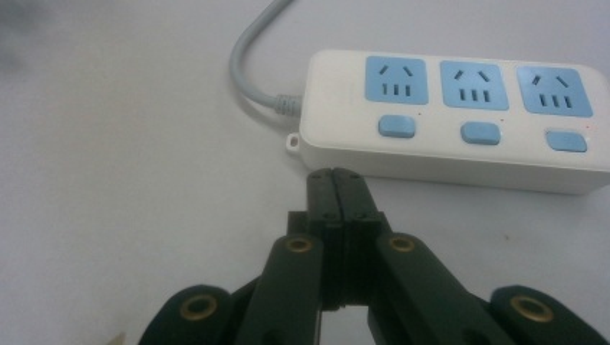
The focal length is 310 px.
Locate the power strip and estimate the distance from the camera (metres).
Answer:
(461, 114), 0.163 metres

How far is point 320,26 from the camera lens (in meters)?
0.24

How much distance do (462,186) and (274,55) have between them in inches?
6.04

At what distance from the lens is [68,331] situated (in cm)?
15.1

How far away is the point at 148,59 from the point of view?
0.750 feet

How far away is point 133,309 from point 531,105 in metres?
0.23

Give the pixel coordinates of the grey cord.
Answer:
(236,63)

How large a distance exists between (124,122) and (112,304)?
0.369ft

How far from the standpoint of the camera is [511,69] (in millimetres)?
175

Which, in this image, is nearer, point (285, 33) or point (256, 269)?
point (256, 269)

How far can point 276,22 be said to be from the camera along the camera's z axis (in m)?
0.24

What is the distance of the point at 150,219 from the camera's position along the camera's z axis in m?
0.17

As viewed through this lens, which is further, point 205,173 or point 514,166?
point 205,173

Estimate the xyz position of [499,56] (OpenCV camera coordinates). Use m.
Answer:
(0.138, -0.082, 0.219)

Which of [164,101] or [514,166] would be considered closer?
[514,166]

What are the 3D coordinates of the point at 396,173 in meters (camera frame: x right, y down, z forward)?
(0.050, 0.001, 0.171)

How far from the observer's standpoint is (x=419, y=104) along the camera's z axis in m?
0.17

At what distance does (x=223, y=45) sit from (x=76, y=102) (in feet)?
0.36

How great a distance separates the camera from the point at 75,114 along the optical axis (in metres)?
0.21
